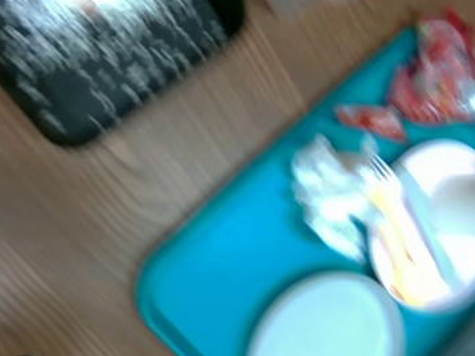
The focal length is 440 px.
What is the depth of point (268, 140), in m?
0.411
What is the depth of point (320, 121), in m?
0.419
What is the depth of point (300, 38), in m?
0.408
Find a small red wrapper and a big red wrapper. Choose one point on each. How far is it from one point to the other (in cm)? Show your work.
Small red wrapper: at (376, 118), depth ≈ 42.2 cm
Big red wrapper: at (435, 92), depth ≈ 43.8 cm
Gap across the image ≈ 7.2 cm
Depth gap = 43.8 − 42.2 = 1.6 cm
Straight-line distance = √(gap across the image² + depth gap²) = √(7.2² + 1.6²) = 7.4 cm
